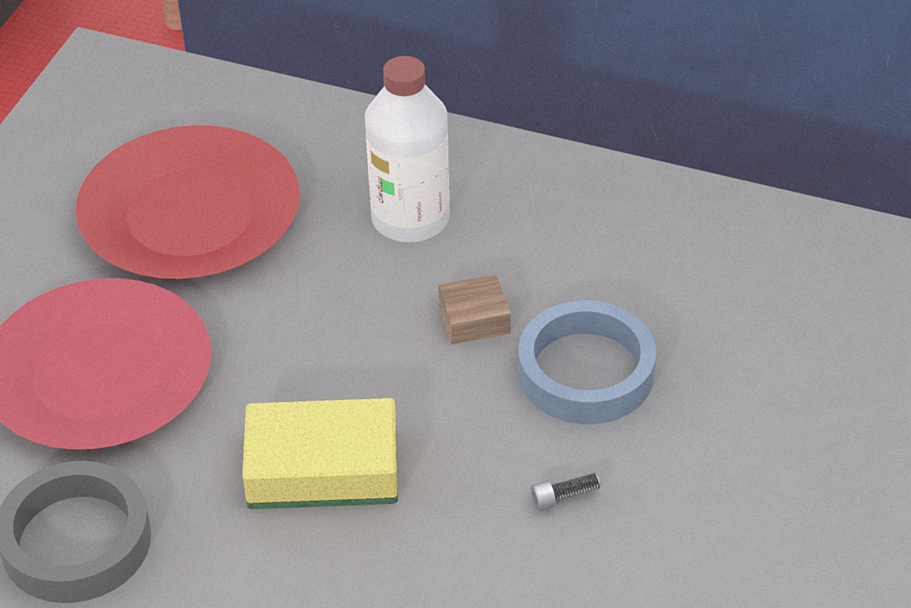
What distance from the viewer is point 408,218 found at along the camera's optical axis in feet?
4.966

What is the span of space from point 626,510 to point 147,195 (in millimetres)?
475

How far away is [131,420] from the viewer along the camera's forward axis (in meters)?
1.398

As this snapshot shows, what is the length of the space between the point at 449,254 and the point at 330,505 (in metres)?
0.255

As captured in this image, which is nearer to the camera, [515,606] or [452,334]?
[515,606]

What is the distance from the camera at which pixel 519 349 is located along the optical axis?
1420 mm

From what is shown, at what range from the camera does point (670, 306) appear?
1.480 m

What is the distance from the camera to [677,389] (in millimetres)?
1424

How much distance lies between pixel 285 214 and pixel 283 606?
13.90 inches

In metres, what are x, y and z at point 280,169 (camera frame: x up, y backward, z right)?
(0.106, -1.569, -0.138)

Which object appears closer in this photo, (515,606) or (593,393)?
(515,606)

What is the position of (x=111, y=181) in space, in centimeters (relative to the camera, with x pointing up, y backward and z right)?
(9.6, -156.6, -27.0)

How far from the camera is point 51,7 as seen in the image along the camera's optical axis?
2.744 metres

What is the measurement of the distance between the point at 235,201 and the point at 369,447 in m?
0.301

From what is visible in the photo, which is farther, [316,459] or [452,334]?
[452,334]

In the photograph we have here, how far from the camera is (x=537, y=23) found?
179.0 cm

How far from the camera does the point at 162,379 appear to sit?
1432 millimetres
